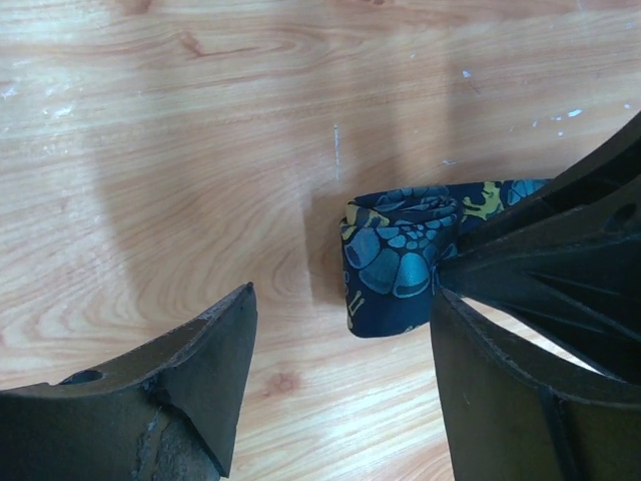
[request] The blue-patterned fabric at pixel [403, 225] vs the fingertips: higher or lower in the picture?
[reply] Higher
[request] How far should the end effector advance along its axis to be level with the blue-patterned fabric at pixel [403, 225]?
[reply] Roughly 2.7 centimetres
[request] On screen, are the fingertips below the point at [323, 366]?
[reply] No
